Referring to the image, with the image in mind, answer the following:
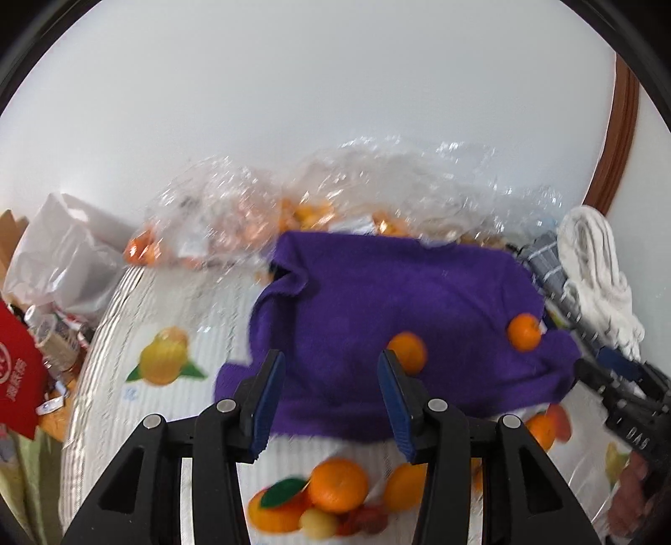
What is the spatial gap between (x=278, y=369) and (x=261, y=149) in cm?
32.5

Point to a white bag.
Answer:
[63, 260]

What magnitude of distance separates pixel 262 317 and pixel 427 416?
160mm

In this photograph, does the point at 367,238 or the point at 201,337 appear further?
the point at 367,238

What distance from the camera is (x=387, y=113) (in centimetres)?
29.1

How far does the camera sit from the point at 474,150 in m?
0.272

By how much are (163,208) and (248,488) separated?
29.8 cm

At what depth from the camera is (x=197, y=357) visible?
207 mm

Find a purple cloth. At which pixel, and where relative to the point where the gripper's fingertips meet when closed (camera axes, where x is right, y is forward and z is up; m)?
(378, 302), offset (0.047, 0.138, 0.023)

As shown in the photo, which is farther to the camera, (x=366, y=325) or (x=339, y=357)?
(x=366, y=325)

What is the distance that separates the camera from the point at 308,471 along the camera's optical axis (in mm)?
154

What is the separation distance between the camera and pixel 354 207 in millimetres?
313

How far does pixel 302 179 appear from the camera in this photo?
0.324 m

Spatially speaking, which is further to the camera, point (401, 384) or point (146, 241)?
point (146, 241)

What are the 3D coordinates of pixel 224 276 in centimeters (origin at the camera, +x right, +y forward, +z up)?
(-12.5, 28.1, 1.6)

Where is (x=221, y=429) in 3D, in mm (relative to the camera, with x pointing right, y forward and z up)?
(-33, 63, -41)

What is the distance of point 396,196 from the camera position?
0.324 m

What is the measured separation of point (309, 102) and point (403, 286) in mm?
269

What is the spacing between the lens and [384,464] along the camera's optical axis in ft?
0.525
